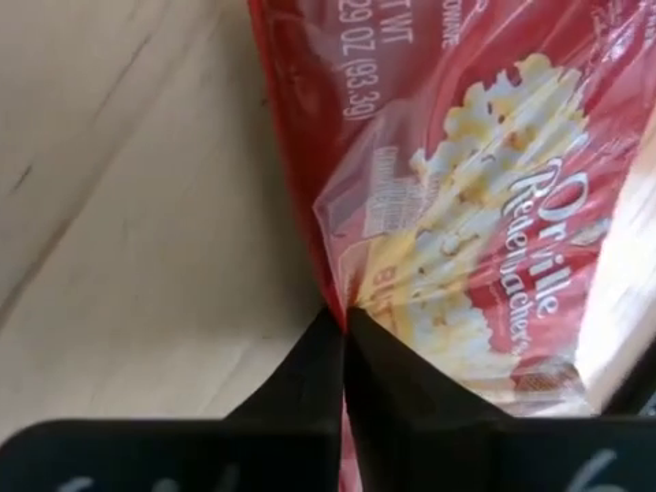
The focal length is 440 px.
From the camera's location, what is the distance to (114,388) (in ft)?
0.268

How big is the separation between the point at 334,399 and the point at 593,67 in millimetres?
117

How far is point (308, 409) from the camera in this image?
0.196ft

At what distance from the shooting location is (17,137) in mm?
58

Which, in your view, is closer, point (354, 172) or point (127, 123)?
point (127, 123)

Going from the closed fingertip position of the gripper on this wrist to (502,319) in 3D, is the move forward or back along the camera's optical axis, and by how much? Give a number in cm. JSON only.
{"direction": "forward", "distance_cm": 3.6}

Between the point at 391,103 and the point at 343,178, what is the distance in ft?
0.059

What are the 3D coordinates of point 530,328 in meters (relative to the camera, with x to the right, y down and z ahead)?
(0.069, 0.028, 0.154)

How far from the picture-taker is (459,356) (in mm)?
143

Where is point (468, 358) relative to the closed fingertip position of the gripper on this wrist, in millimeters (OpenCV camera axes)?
(41, 18, 36)

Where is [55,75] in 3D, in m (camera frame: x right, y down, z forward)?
(-0.037, -0.023, 0.058)

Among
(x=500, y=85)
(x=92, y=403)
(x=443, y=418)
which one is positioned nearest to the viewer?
(x=443, y=418)

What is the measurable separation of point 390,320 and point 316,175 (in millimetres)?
52

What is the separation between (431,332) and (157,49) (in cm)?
10.4

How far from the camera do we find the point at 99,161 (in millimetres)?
65

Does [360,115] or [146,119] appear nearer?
[146,119]

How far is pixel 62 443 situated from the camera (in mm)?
33

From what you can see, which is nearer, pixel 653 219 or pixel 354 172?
pixel 354 172

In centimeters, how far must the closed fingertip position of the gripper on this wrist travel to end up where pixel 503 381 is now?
8.3

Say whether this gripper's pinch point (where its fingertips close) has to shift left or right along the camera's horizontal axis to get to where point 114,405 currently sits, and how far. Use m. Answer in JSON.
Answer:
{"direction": "left", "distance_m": 0.046}

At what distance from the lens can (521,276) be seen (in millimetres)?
143

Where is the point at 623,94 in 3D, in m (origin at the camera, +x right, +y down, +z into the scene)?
(0.086, -0.044, 0.133)

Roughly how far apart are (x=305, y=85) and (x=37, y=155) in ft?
0.151

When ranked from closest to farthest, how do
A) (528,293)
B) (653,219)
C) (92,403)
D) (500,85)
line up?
1. (92,403)
2. (500,85)
3. (528,293)
4. (653,219)

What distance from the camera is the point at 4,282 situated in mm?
64

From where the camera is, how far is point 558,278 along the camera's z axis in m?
0.151

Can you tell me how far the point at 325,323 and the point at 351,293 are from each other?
16mm
